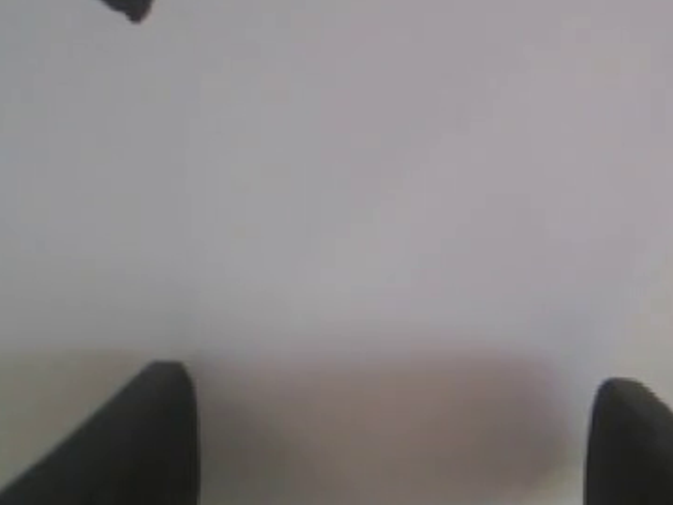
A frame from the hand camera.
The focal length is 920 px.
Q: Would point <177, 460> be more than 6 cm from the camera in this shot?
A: yes
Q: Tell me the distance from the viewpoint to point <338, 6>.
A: 13.6 cm
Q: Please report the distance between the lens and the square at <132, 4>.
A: 13.4 cm
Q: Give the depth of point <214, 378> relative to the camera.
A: 14.0 cm
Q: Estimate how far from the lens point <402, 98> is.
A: 13.7 cm
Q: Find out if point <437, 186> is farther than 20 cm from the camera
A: no
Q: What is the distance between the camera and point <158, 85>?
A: 13.6 cm
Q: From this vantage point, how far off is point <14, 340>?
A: 13.9 cm
